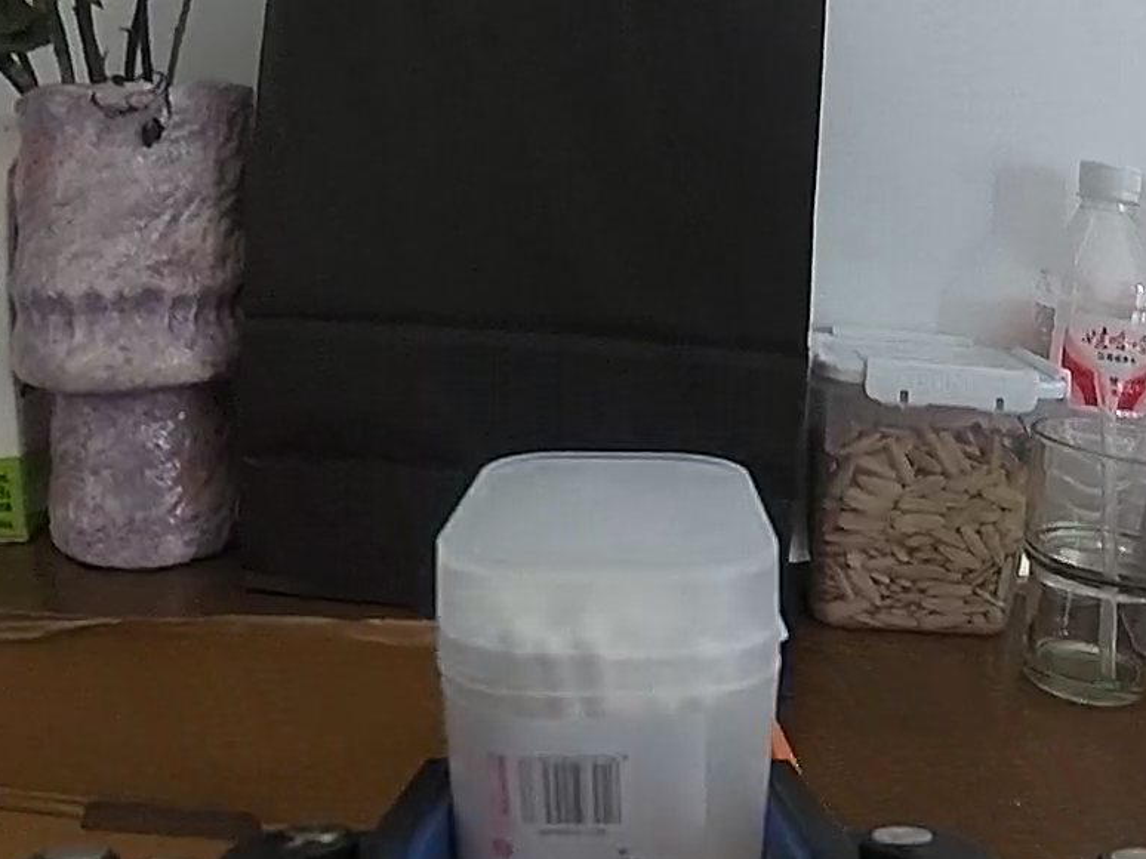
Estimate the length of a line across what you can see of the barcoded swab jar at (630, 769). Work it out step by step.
Actual span ~ 3.4 cm
Opposite edges: (449, 769), (769, 769)
Span in pixels = 769 - 449 = 320 px
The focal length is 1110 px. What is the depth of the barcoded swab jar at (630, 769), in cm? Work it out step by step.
Depth = focal length * actual span / span in pixels = 1110 * 3.4 / 320 = 11.8 cm
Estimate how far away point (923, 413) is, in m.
0.462
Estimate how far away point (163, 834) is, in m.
0.305
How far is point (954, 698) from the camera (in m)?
0.433
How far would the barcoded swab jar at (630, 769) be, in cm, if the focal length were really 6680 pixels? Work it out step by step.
Depth = focal length * actual span / span in pixels = 6680 * 3.4 / 320 = 71.0 cm
